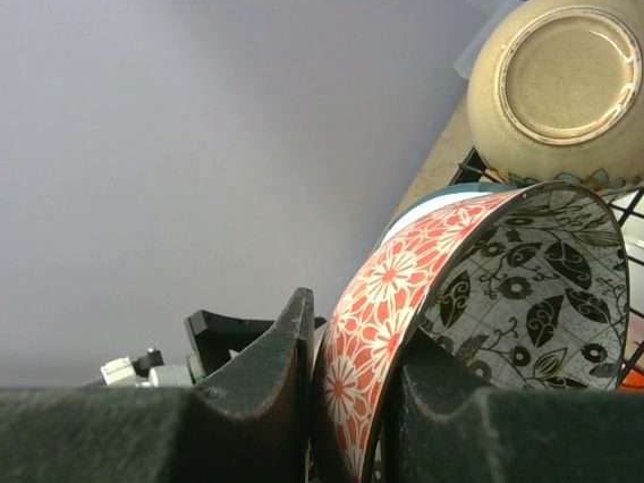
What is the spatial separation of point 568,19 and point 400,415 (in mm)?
197

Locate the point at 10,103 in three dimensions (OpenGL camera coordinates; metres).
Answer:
(-0.411, 0.182, -0.675)

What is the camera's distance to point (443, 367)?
86 millimetres

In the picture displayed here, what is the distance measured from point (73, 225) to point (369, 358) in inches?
28.93

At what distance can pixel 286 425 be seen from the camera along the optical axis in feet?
0.275

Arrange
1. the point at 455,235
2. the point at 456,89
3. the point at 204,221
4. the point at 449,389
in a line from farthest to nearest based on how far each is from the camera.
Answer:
1. the point at 456,89
2. the point at 204,221
3. the point at 455,235
4. the point at 449,389

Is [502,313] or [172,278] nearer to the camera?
[502,313]

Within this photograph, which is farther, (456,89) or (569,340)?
(456,89)

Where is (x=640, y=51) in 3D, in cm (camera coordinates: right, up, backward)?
(13.1, 7.8, -19.3)

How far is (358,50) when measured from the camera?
79.5 cm

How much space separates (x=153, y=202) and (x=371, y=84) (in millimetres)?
394

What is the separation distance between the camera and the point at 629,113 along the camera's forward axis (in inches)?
7.81

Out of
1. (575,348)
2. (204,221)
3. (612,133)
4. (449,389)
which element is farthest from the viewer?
(204,221)

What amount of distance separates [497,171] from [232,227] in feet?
1.955

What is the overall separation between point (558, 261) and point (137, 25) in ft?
2.306

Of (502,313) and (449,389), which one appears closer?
(449,389)

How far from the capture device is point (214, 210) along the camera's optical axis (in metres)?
0.788

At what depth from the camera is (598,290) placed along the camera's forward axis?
0.156 meters

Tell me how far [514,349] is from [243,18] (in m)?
0.696

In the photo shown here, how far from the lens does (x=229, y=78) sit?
748 millimetres

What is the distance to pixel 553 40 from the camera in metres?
0.209

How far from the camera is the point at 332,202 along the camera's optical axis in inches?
33.15

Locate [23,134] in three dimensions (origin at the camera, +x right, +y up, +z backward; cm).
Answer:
(-40.1, 14.4, -68.7)
